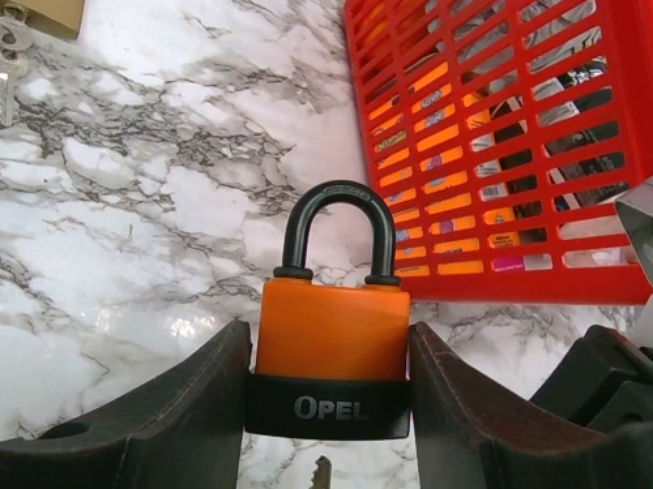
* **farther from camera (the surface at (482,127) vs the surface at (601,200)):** The surface at (482,127)
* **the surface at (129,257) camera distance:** 12 in
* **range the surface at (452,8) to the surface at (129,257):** 10 in
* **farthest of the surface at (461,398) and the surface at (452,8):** The surface at (452,8)
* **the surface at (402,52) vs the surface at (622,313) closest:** The surface at (402,52)
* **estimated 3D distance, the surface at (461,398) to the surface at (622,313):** 28 in
